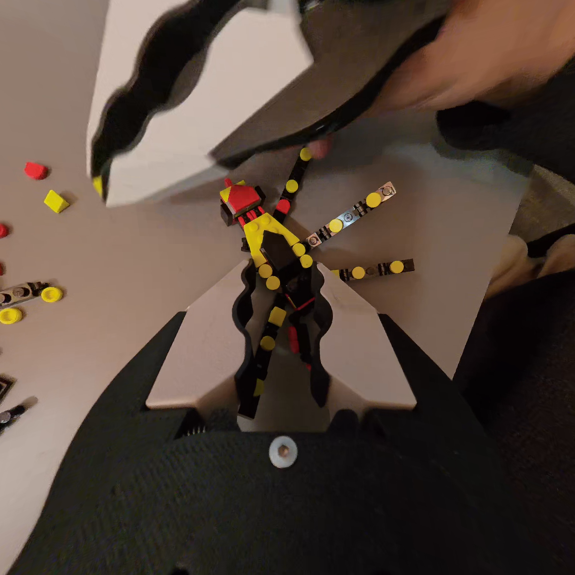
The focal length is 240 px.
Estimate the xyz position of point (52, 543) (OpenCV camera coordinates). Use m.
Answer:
(-0.041, 0.044, 0.042)

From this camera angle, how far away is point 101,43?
14.4 centimetres

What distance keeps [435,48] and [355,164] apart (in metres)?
0.096

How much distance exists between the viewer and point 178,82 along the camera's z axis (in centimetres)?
9.5

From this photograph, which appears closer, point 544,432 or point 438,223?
point 544,432

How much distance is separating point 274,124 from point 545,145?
0.598ft

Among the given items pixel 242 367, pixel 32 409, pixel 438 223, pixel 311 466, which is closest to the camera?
pixel 311 466

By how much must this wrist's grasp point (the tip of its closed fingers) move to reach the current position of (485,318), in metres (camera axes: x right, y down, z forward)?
(0.174, 0.042, 0.060)

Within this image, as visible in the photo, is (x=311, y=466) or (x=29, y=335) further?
(x=29, y=335)

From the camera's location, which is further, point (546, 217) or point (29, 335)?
point (546, 217)

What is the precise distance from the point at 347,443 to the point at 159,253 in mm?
137

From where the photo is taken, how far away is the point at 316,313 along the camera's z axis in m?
0.112

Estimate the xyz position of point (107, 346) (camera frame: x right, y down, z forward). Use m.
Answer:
(-0.098, 0.032, 0.131)

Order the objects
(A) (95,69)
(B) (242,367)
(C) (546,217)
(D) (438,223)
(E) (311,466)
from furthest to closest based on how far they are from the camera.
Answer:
1. (C) (546,217)
2. (D) (438,223)
3. (A) (95,69)
4. (B) (242,367)
5. (E) (311,466)

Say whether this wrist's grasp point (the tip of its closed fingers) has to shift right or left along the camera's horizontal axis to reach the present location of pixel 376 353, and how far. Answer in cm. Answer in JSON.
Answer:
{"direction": "right", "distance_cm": 2.8}

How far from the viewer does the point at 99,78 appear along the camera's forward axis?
8.7 cm

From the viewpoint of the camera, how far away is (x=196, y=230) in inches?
5.82

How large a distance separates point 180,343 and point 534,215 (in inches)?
70.89

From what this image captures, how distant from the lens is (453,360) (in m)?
0.186

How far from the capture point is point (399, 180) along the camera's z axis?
7.43 inches

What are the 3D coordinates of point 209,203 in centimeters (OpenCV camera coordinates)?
(-4.9, -5.3, 15.2)

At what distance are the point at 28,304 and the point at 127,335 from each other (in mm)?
49

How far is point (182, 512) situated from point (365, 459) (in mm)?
35

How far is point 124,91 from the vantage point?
3.37 inches

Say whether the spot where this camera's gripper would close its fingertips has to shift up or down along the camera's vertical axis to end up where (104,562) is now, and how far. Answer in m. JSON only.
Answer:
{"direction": "down", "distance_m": 0.057}

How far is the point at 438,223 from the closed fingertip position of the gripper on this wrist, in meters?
0.134

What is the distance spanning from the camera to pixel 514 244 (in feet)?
0.911
